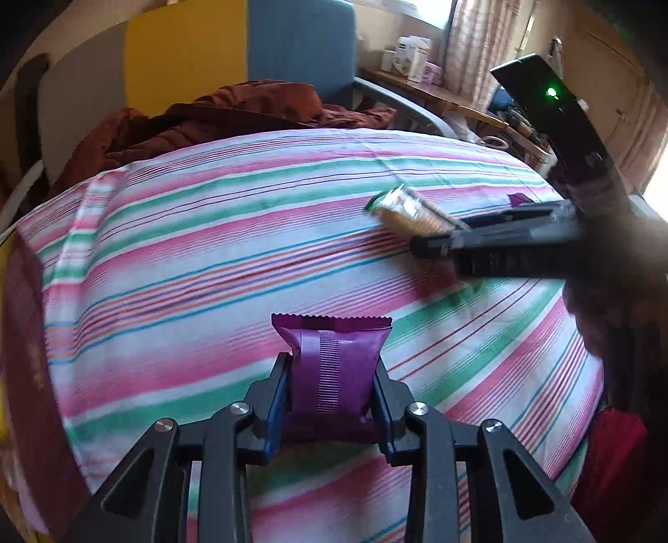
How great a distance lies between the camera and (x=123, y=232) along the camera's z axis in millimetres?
161

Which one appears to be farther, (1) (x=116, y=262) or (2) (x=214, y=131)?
(2) (x=214, y=131)

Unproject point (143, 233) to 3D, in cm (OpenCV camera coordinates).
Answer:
(-14.8, -4.7, 16.3)

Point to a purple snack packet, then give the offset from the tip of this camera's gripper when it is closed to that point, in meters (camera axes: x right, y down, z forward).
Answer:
(334,338), offset (0.003, -0.015, -0.025)

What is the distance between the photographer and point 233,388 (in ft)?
0.381

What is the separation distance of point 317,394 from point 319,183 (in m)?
0.193

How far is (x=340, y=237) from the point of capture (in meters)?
0.188

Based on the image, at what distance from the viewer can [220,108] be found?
301mm

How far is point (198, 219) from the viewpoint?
17.9cm

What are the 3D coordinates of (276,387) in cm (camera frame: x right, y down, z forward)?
(-1.9, 3.5, 8.8)

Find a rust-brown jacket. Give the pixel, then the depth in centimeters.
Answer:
(234, 109), 32.3 centimeters

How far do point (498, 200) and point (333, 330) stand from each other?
32.3 cm

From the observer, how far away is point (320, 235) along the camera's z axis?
0.186m

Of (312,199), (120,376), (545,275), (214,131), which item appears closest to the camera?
(545,275)

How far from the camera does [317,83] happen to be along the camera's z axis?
2.073 feet

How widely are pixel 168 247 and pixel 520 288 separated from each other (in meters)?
0.298

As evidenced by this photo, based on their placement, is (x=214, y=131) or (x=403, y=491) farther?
(x=214, y=131)

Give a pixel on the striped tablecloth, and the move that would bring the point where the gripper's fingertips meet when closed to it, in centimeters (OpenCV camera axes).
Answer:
[201,251], offset (-8.8, -6.3, 3.1)

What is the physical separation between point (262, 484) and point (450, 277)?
0.183 m

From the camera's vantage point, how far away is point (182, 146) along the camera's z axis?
0.299 m
